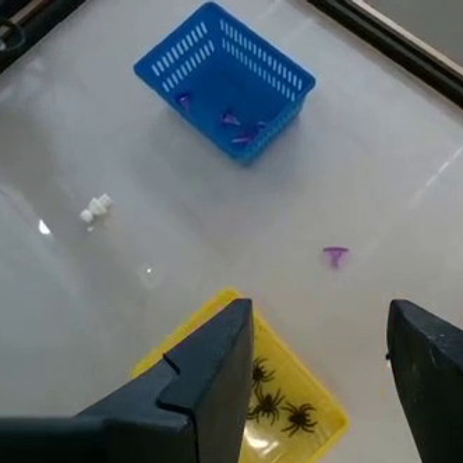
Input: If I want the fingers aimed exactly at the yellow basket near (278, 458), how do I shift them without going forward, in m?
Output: left by 0.020, down by 0.254
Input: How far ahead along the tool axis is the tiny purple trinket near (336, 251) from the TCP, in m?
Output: 0.324
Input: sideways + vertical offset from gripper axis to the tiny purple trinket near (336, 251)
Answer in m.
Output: right by 0.036, down by 0.105
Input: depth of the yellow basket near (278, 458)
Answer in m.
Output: 0.394
